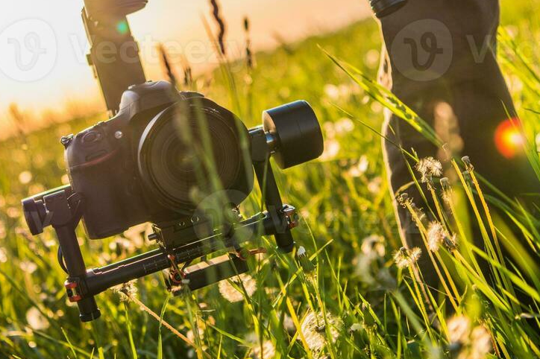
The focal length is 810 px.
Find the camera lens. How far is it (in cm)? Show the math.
Position in the image: (193, 154)
Edge pixels: (138, 168), (240, 141)
Size in the image = sqrt((240 - 138)^2 + (168 - 141)^2) = 106 px
True size: about 7.3 cm
Depth = focal length * true size / size in the image = 810 * 7.3 / 106 = 55.8 cm
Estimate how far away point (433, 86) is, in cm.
64.9
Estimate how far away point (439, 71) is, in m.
0.647
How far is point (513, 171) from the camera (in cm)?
65.4
